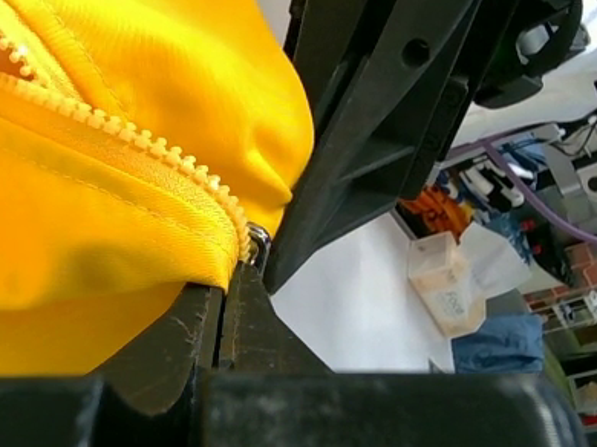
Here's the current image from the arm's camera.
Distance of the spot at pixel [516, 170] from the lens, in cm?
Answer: 102 centimetres
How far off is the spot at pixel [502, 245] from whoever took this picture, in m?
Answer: 0.98 metres
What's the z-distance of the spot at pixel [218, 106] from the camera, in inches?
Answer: 6 inches
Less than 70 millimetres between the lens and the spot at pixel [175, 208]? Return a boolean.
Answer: False
